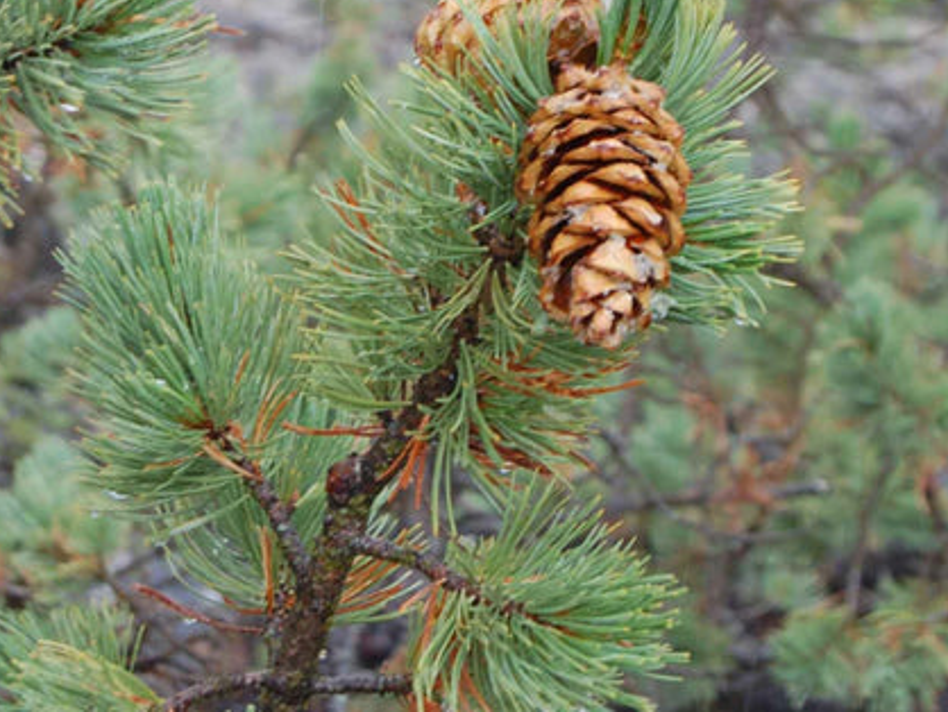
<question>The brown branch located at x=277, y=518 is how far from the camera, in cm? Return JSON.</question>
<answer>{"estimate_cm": 45.2}</answer>
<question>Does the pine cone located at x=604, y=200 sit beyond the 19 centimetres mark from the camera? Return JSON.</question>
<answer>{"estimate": true}</answer>
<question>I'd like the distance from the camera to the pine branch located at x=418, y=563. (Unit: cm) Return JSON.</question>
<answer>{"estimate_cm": 44.7}</answer>
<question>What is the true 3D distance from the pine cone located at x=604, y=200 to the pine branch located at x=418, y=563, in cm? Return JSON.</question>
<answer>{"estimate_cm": 12.4}</answer>
